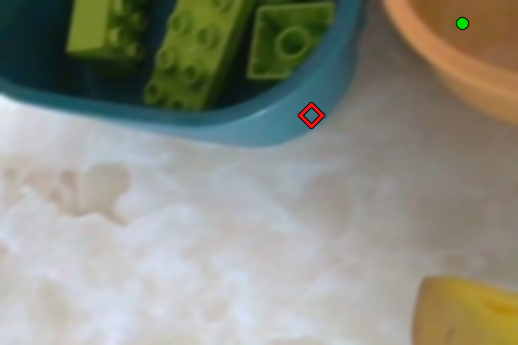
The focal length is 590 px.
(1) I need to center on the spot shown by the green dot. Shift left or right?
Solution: right
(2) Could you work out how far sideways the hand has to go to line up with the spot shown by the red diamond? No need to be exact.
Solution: 43mm right
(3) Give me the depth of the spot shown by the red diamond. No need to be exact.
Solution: 213mm
